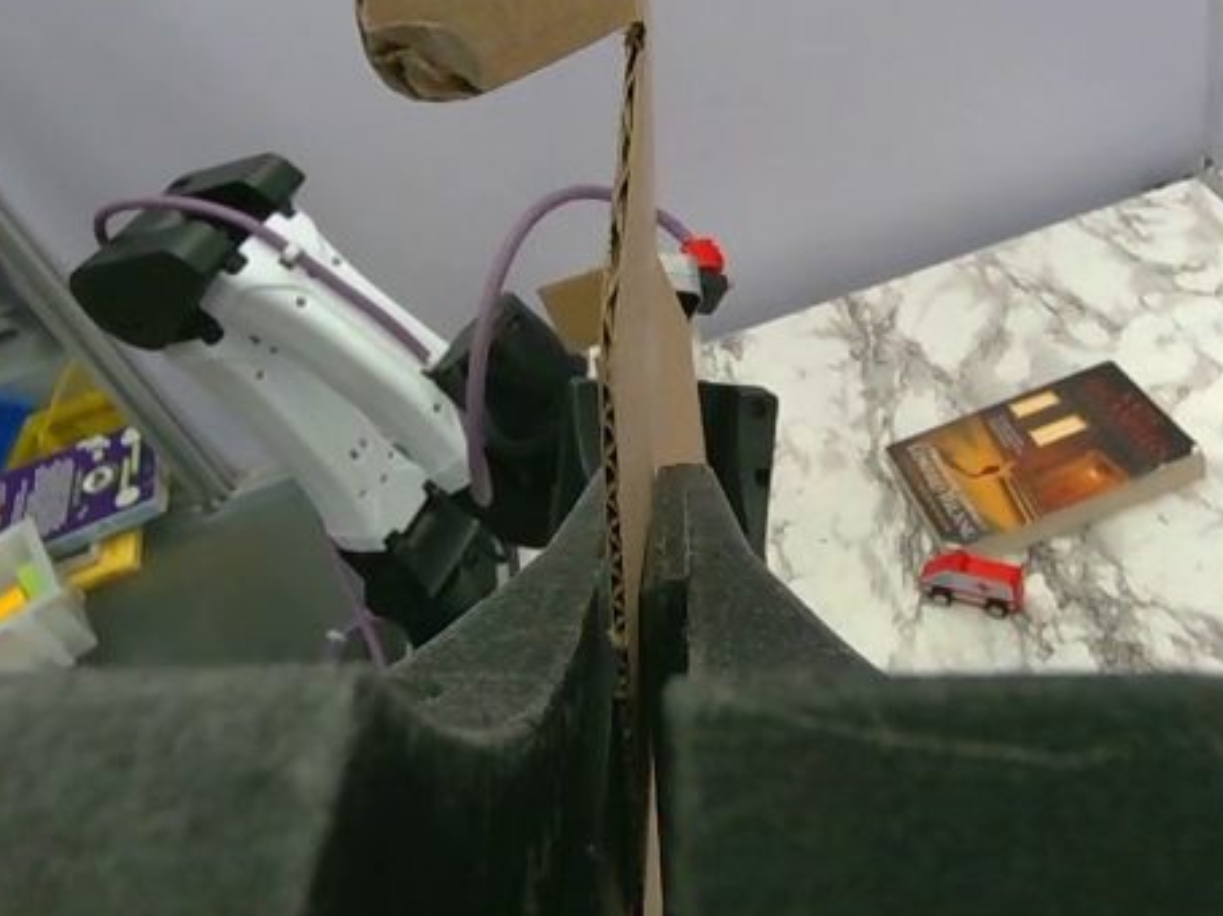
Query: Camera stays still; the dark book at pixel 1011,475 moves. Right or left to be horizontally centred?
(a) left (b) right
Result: a
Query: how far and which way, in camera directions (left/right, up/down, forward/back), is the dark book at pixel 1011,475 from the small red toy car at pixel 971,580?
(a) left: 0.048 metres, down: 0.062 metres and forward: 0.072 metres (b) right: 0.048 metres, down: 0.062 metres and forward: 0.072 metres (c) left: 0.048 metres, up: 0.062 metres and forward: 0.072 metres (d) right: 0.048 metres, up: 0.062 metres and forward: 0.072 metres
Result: d
